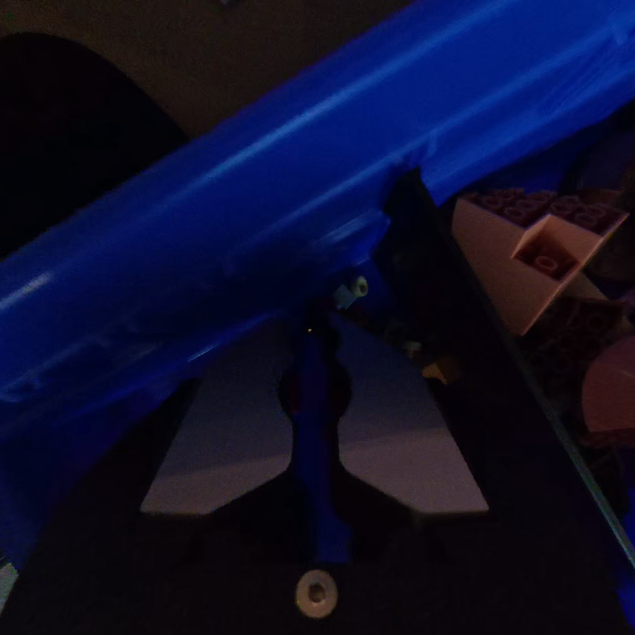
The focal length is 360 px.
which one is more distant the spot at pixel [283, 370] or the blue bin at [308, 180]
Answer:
spot at pixel [283, 370]
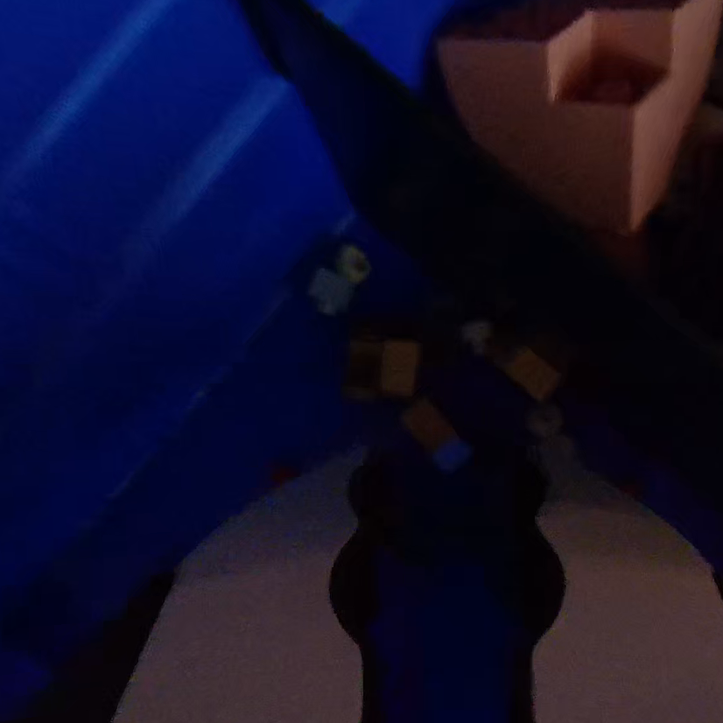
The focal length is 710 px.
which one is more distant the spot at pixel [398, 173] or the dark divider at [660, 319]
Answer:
spot at pixel [398, 173]
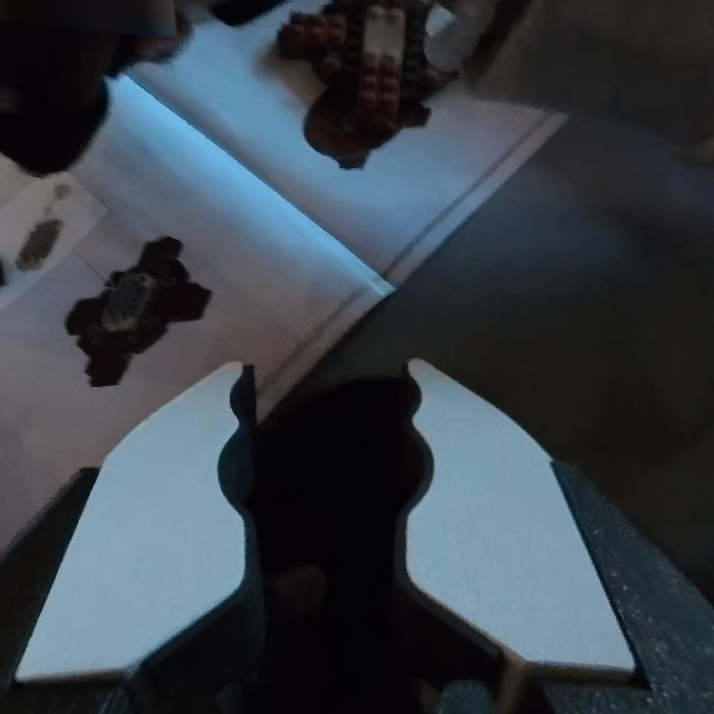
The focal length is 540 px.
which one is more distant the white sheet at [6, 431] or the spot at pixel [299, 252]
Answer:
spot at pixel [299, 252]
